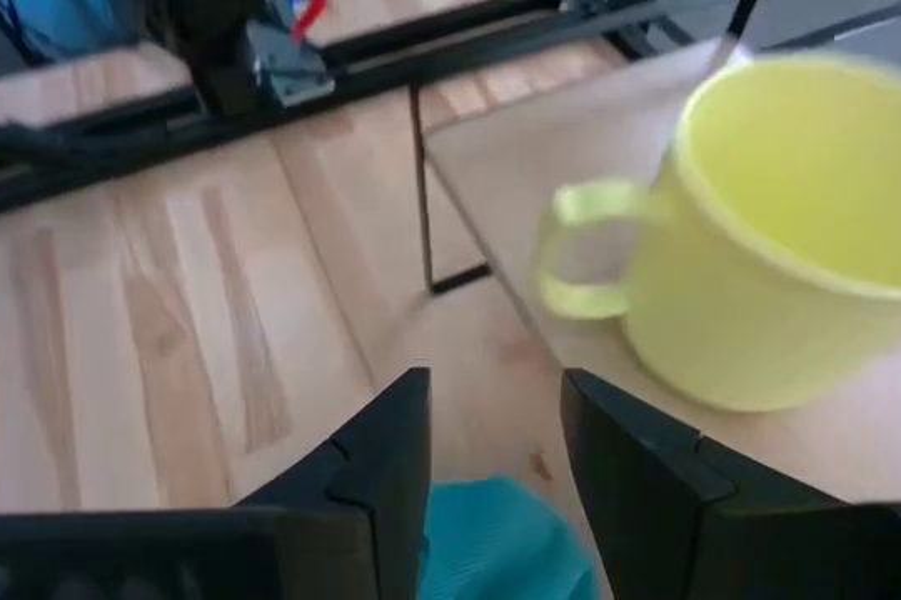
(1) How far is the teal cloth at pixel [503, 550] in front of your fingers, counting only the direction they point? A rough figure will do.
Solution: 0.11 m
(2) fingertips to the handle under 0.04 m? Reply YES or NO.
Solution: NO
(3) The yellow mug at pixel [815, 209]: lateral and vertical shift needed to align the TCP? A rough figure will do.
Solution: Right: 0.11 m, then up: 0.02 m
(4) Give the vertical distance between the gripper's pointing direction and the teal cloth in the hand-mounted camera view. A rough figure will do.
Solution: Down: 0.15 m
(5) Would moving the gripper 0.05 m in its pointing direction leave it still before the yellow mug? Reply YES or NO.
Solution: YES
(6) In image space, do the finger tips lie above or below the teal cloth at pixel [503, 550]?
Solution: Above
